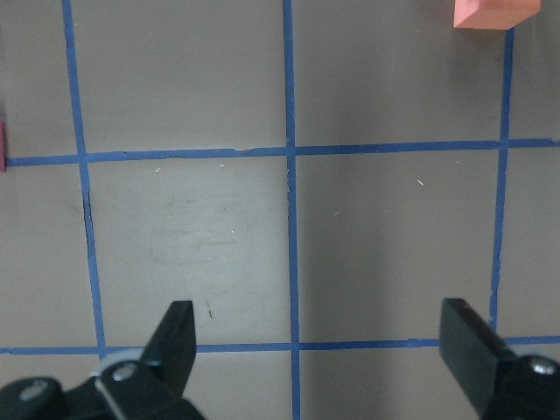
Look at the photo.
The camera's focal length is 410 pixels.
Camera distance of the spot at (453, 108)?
about 46.1 cm
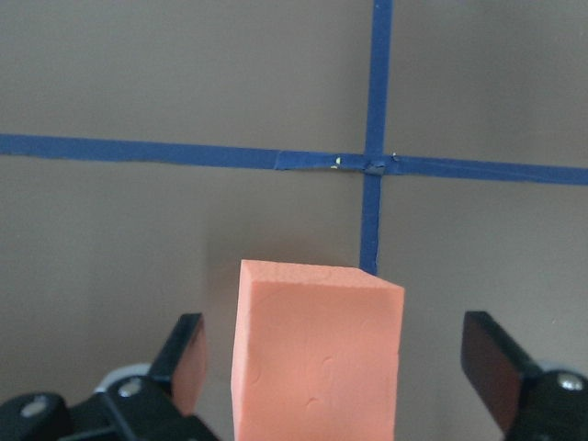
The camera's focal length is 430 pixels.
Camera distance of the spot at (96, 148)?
about 17.5 cm
